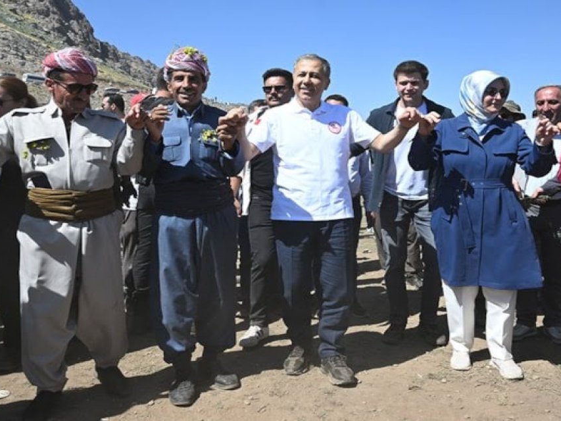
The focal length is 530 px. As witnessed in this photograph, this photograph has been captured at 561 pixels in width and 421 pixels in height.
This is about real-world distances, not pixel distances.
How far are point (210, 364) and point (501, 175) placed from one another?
2463 millimetres

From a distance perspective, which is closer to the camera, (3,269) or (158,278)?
(158,278)

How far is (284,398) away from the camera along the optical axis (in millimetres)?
3523

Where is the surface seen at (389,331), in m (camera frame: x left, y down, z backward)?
(-0.95, 1.06, -4.58)

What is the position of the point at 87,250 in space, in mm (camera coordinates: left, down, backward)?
(1184, 249, -3324)

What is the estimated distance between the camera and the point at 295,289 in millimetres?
3798

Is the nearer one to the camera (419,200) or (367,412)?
(367,412)

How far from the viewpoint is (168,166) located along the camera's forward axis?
3417mm

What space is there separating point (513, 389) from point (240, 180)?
10.5 feet

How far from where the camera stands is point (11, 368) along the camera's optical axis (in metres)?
4.09

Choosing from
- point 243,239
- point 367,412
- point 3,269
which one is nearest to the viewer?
point 367,412

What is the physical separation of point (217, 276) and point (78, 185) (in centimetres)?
104

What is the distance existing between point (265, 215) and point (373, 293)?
2501mm

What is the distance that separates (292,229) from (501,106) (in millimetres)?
1760

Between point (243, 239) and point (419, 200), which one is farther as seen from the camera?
point (243, 239)

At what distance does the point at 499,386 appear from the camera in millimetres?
3576

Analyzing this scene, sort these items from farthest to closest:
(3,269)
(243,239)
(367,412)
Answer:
(243,239)
(3,269)
(367,412)

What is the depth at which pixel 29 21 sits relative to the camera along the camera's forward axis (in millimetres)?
80299

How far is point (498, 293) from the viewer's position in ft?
12.3

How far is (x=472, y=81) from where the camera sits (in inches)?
150

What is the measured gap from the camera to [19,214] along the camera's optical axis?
13.6 feet

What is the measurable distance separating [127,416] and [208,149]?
1748mm

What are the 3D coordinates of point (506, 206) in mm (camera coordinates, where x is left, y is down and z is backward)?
(-1605, -26, -3687)
